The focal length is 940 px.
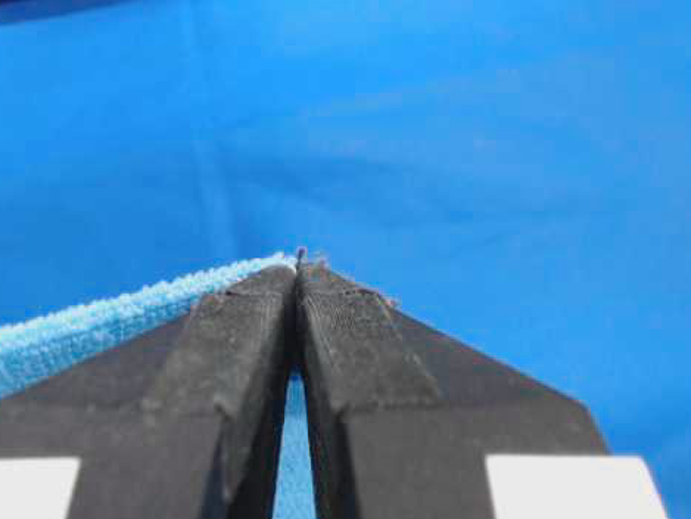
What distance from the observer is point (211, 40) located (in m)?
0.389

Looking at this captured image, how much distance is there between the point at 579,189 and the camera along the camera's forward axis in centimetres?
35.1

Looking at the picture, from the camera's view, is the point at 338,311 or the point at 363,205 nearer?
the point at 338,311

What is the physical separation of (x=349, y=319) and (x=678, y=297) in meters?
0.241

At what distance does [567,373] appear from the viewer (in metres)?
0.317

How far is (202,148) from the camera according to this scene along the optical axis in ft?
1.193

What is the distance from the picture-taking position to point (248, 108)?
373 mm

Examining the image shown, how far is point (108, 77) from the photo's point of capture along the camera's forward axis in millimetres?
381

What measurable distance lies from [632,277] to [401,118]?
0.347ft

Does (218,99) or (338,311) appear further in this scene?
(218,99)

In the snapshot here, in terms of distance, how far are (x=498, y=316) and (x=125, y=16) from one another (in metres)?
0.204

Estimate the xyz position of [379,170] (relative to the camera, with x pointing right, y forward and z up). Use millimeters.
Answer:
(13, 358, 34)

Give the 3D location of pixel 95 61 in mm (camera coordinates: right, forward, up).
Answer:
(-105, 386, 83)

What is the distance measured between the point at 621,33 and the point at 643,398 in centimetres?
15.7

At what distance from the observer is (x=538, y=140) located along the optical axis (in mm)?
363

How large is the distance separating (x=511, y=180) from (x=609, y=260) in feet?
0.152

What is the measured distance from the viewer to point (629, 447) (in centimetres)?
30.4

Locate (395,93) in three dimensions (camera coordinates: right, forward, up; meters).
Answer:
(0.020, 0.375, 0.066)

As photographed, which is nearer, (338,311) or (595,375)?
(338,311)

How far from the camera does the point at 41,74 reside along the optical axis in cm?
38.3

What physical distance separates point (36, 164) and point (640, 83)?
0.239 m
